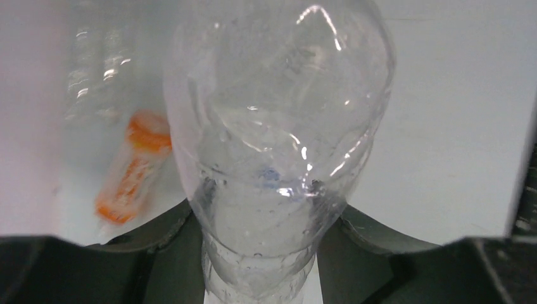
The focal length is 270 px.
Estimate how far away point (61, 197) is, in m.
0.545
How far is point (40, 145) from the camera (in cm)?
52.7
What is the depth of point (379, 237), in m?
0.074
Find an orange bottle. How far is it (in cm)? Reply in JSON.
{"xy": [142, 155], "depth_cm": 35.9}
